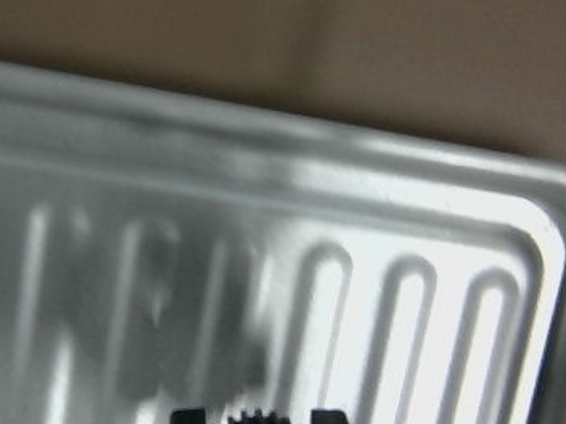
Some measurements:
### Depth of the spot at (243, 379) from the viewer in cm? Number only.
17.5

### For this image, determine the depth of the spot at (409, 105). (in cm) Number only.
17.4

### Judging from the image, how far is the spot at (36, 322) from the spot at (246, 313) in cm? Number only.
4.7

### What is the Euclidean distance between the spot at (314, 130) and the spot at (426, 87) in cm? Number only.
3.1

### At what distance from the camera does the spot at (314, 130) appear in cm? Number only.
16.1

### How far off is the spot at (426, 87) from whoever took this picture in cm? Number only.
17.4

